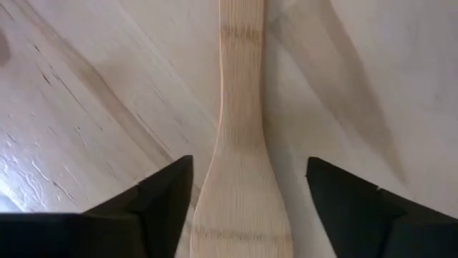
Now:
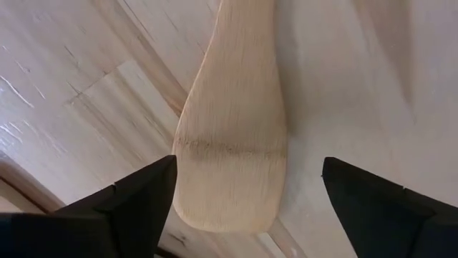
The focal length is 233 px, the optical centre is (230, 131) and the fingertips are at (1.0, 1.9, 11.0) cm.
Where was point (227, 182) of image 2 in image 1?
out of view
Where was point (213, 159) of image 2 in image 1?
[226, 245]
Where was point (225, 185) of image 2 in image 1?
out of view
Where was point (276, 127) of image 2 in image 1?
[278, 212]
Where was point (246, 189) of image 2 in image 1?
out of view
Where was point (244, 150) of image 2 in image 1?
[252, 236]
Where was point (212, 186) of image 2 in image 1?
out of view
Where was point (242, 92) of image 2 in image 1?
[243, 188]
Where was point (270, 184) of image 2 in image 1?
out of view
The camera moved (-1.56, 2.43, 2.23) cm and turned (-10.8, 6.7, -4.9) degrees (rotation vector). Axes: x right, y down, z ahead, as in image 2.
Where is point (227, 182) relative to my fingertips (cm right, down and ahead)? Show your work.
Same point in image 1: out of view, so can't triangulate
Depth ≈ 12.3 cm
Right of the camera = (x - centre x) · depth / focal length = (227 - 230) · 12.3 / 233 = -0.2 cm
Down from the camera = (y - centre y) · depth / focal length = (182 - 131) · 12.3 / 233 = 2.7 cm
Offset = (right, down, depth) - fingertips = (-0.2, 2.7, 12.3) - (1.0, 1.9, 11.0) = (-1.2, 0.8, 1.3) cm
Would closing now pinch that exact spot? maybe
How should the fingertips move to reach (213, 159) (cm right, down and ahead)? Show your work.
Same point in image 1: (226, 245)
Lens distortion: small
With the camera's turn undone = (226, 245) rotated by (10.8, -6.7, 4.9) degrees = (192, 194)
Shift in y = 194 - 159 = 35 px
Pixels from centre = 194 - 131 = 63 px
Depth = (focal length · move down - pixels from centre · move ahead) / shift = (233 · 2.43 - 63 · 2.23) / 35 = (566.19 - 140.49) / 35 = 425.7 / 35 = 12.2 cm
Right of the camera = (x - centre x) · depth / focal length = (213 - 230) · 12.2 / 233 = -0.9 cm
Down from the camera = (y - centre y) · depth / focal length = (159 - 131) · 12.2 / 233 = 1.5 cm
Offset = (right, down, depth) - fingertips = (-0.9, 1.5, 12.2) - (1.0, 1.9, 11.0) = (-1.9, -0.4, 1.2) cm
Would closing now pinch that exact spot? maybe
